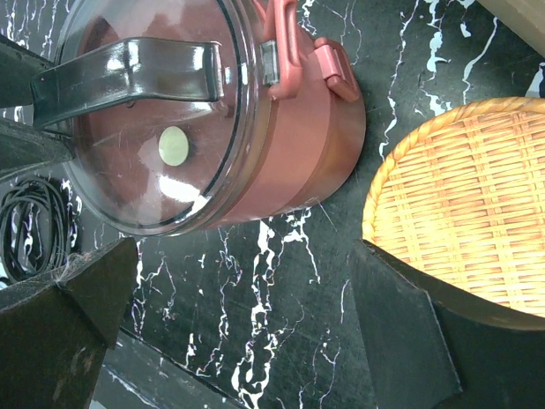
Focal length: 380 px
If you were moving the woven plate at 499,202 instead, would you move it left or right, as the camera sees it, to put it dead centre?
Left
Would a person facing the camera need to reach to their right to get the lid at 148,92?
Yes
